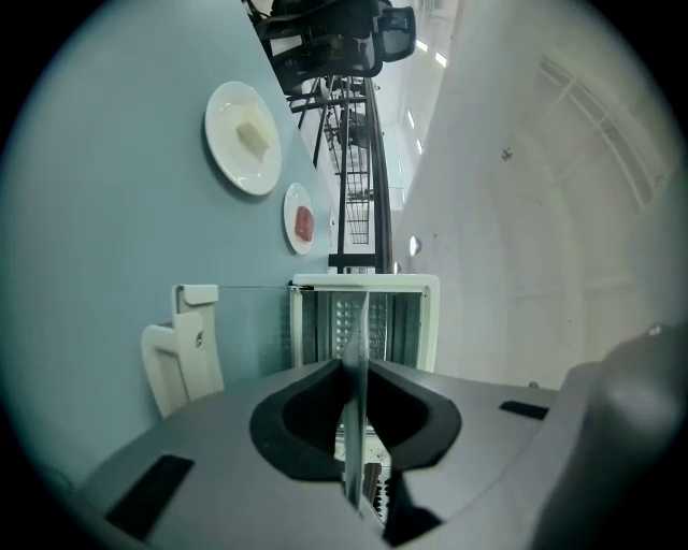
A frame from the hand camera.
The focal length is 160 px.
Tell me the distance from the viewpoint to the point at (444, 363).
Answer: The camera is 364 cm from the point at (444, 363).
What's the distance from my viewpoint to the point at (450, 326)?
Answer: The camera is 363 cm from the point at (450, 326).
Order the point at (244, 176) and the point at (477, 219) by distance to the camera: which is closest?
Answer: The point at (244, 176), by the look of it.
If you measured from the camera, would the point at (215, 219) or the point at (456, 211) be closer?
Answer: The point at (215, 219) is nearer the lens.
